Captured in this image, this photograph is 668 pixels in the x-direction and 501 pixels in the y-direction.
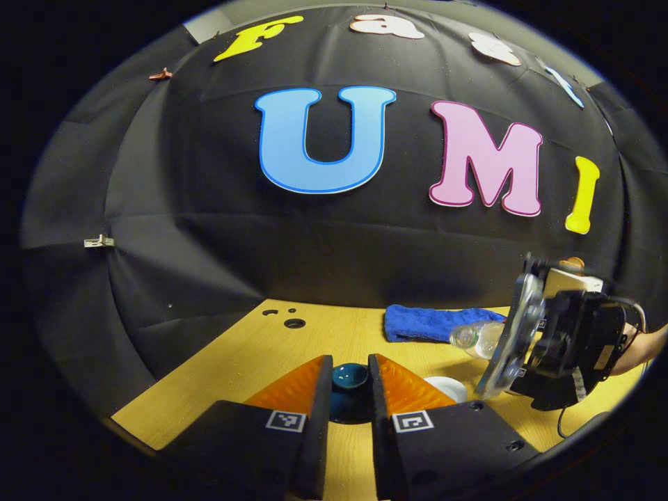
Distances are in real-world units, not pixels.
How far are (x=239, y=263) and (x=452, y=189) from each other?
57.7 cm

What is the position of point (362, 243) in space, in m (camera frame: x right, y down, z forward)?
(0.064, -0.017, 0.516)

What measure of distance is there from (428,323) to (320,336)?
0.25 metres

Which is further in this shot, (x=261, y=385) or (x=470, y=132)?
(x=470, y=132)

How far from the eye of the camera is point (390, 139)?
42.0 centimetres

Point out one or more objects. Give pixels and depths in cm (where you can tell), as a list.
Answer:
- dark teal teacup lid [348, 378]: 11.3 cm
- water bottle [476, 339]
- blue towel [432, 322]: 47.3 cm
- wooden tabletop [248, 362]: 33.8 cm
- white teacup [446, 387]

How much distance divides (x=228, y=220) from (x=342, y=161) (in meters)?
0.33

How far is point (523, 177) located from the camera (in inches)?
15.12

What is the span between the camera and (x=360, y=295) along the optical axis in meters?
0.59

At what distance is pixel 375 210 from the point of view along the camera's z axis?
18.85 inches

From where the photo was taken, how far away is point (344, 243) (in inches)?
20.59

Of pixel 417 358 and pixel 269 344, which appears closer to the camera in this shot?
pixel 417 358

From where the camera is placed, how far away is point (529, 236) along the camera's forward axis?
1.419 feet

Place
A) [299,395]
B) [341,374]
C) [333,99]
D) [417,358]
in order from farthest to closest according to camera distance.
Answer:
1. [333,99]
2. [417,358]
3. [341,374]
4. [299,395]

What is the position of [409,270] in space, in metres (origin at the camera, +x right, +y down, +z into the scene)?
(0.183, 0.055, 0.527)

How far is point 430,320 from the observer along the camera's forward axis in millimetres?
483

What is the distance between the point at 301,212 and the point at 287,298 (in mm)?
304

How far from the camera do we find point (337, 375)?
0.377ft
